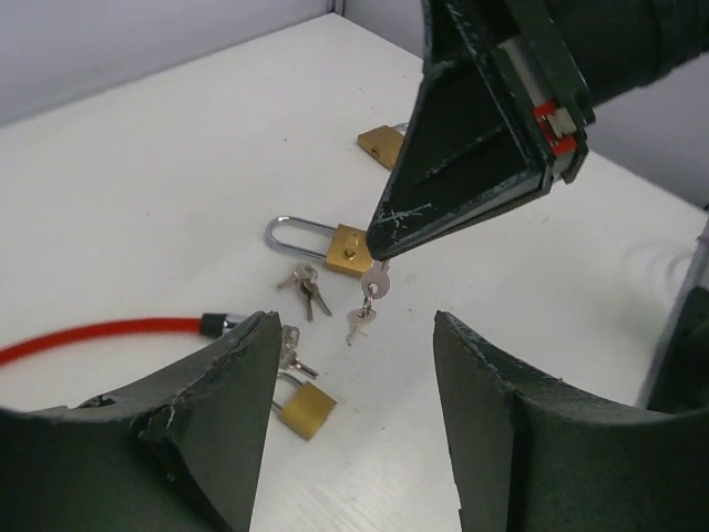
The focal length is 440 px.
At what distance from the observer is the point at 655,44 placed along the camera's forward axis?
0.525 feet

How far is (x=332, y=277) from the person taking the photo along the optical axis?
43.6 cm

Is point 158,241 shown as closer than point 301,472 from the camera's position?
No

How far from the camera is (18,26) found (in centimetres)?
47.5

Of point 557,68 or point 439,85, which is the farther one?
point 439,85

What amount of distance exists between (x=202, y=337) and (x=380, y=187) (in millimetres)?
273

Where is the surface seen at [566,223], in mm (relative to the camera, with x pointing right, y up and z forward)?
(264, 59, 539)

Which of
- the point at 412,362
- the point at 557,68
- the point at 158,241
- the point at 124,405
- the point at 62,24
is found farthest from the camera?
the point at 62,24

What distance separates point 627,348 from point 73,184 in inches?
23.77

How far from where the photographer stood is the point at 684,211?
591 mm

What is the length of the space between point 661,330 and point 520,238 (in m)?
0.175

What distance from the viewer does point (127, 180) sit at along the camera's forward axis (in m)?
0.476

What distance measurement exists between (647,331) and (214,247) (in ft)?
1.506

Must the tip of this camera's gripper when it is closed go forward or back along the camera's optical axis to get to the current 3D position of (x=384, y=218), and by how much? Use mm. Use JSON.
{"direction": "forward", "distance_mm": 51}

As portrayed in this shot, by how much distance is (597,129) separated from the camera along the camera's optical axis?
0.656 metres

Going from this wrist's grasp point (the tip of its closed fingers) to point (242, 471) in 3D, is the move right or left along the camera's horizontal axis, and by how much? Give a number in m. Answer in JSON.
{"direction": "left", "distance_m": 0.028}

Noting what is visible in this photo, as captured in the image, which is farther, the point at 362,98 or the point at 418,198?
the point at 362,98

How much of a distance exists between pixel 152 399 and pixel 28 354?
1.169 ft

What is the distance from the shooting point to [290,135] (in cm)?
56.3

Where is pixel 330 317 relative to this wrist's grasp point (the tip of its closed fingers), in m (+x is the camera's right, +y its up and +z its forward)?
(-0.023, -0.026, 0.259)

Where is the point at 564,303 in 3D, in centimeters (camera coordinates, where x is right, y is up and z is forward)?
(22.3, -3.5, 46.1)

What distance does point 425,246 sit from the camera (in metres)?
0.480

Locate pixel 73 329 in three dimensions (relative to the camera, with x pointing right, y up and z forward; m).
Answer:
(-0.238, -0.050, 0.363)

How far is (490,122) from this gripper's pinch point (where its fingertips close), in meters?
0.099

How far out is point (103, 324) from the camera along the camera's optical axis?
1.211 ft

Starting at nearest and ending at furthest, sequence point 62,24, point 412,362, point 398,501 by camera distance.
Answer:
point 398,501 → point 412,362 → point 62,24

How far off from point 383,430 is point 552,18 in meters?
0.299
